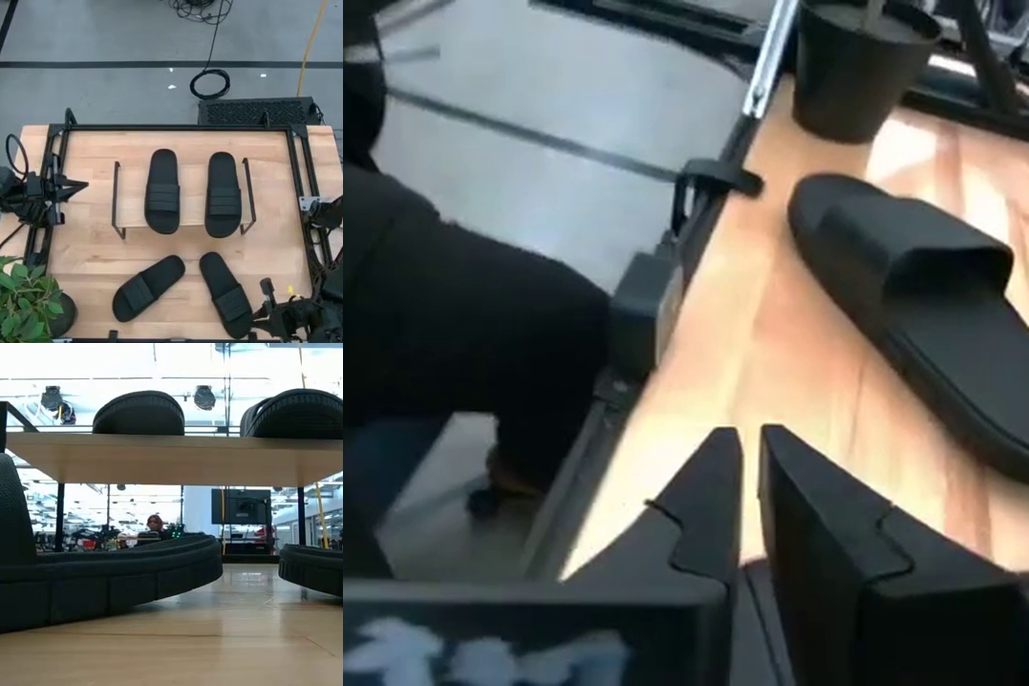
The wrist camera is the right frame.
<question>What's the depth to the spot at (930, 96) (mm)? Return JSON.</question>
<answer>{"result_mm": 566}</answer>
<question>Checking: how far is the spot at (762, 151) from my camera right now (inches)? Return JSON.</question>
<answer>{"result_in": 19.3}</answer>
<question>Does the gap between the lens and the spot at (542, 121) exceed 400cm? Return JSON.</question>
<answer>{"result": false}</answer>
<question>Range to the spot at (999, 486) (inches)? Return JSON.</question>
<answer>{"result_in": 12.2}</answer>
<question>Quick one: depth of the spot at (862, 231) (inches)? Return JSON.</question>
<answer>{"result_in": 13.9}</answer>
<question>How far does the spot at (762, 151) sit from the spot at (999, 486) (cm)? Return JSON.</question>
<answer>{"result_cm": 30.5}</answer>
